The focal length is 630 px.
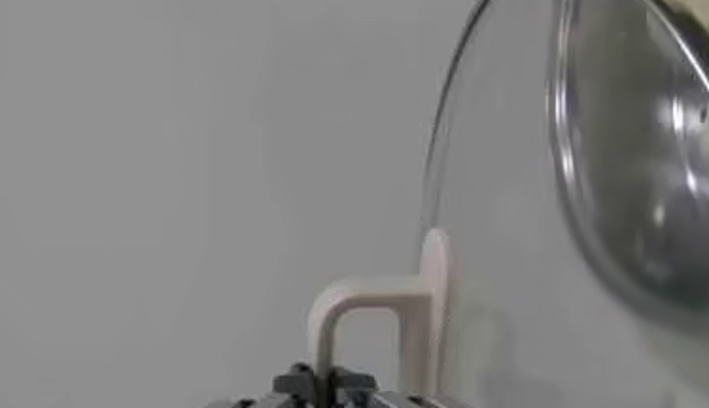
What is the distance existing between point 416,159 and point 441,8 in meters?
0.128

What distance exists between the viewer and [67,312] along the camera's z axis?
0.539 m

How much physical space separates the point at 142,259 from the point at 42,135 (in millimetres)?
136

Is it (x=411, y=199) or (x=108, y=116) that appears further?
(x=411, y=199)

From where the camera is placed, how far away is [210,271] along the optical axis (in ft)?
1.843

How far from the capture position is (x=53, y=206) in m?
0.518

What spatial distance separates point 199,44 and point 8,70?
0.162 metres

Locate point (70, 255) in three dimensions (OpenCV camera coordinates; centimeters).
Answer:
(-25.3, 4.6, 52.9)

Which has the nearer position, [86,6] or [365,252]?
[86,6]

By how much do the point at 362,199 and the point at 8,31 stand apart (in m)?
0.333

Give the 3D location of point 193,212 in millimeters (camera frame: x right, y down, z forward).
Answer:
(-145, 8, 548)

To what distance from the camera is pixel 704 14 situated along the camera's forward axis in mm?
305

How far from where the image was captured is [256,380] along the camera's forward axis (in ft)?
1.911

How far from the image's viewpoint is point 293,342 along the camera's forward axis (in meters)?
0.583

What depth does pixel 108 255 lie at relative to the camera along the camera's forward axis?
53.4 cm

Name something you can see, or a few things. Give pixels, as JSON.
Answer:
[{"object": "lid", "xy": [622, 261]}]

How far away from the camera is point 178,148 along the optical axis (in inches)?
20.90
